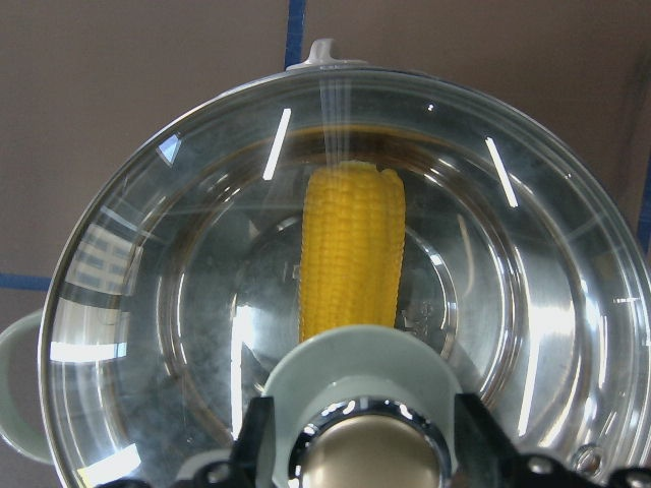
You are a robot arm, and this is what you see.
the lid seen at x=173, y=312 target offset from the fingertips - 9.5 cm to the left; 1.4 cm up; 9.3 cm forward.
